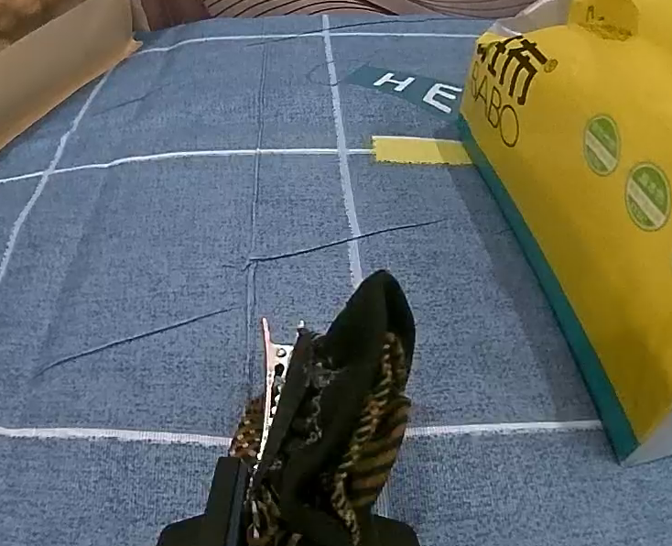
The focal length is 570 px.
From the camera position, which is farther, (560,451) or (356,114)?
(356,114)

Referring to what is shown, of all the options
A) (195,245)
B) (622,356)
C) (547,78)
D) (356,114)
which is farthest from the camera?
(356,114)

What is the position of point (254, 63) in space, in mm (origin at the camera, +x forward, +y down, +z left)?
(276, -109, 40)

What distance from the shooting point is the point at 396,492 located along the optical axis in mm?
121

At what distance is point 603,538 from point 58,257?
7.20 inches

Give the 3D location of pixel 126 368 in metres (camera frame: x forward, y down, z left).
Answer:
(0.143, 0.025, 0.056)

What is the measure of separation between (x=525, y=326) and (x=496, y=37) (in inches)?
4.14

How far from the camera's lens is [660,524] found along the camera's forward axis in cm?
11.3

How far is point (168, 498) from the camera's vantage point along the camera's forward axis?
117 mm

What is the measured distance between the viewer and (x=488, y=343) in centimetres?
15.3

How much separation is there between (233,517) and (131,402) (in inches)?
2.34

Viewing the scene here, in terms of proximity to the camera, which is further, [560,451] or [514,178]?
[514,178]

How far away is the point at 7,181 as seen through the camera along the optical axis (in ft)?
0.690

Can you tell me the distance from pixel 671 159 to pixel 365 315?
76mm

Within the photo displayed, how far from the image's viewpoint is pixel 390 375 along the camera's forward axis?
0.097 meters

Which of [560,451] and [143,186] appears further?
[143,186]

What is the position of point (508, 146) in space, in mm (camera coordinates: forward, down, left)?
(181, -43, -58)

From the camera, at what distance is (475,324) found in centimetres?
15.8

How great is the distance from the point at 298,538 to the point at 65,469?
0.069 m

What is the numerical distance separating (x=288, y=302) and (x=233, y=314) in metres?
0.016

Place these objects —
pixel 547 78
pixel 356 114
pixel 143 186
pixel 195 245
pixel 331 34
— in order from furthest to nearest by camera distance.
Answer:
pixel 331 34 → pixel 356 114 → pixel 143 186 → pixel 195 245 → pixel 547 78

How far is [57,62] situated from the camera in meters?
0.251

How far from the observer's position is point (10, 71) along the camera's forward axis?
22.4 cm
